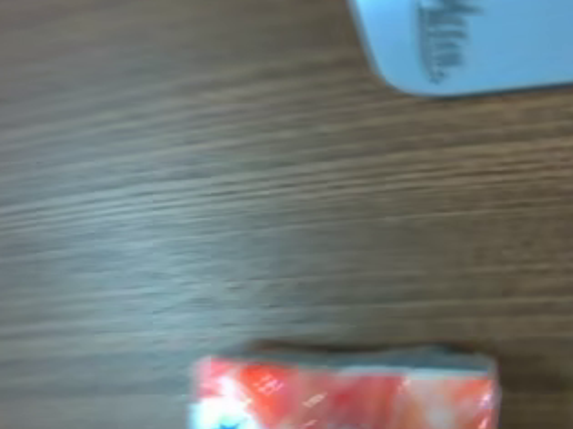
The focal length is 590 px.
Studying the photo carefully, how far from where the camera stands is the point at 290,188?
17.4 centimetres

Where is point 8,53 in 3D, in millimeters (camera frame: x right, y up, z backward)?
(-94, 54, -210)

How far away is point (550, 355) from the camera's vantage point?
5.77 inches

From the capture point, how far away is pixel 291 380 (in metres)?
0.14

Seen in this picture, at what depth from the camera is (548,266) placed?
149mm

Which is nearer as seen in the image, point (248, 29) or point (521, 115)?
point (521, 115)

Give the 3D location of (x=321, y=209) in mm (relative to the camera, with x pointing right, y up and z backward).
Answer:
(10, 1, -170)

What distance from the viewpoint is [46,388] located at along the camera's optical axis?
7.61 inches

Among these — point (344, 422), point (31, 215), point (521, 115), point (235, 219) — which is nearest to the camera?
point (344, 422)

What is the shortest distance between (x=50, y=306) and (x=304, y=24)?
0.12 m

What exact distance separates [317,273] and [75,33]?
11.4cm

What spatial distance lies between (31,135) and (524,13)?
0.520 feet

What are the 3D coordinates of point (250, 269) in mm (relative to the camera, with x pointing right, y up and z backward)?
(-10, -17, -175)

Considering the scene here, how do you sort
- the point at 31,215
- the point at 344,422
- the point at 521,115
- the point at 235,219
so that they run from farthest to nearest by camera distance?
the point at 31,215 → the point at 235,219 → the point at 521,115 → the point at 344,422

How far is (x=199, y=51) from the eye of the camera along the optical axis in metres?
0.19

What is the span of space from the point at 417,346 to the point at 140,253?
3.51 inches

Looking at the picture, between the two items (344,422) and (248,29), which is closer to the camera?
(344,422)

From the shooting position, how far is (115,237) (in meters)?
0.19

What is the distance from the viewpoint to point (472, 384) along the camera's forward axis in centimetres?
12.5

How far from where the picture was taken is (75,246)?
19.5cm

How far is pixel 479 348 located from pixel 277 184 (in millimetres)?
73

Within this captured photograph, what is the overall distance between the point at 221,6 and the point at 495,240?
0.354 ft

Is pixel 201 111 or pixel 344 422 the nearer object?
pixel 344 422
